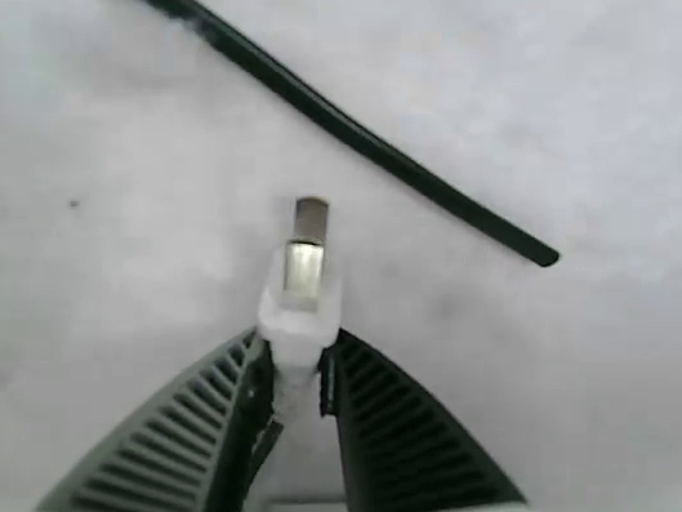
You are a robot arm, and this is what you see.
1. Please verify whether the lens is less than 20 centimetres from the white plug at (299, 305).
Yes
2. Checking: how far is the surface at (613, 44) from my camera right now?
9.2 centimetres
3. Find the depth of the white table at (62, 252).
10.1 centimetres
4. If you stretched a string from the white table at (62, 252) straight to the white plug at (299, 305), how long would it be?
4.4 centimetres
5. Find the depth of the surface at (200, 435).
9.5 centimetres
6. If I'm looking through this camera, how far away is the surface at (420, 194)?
10.4 centimetres
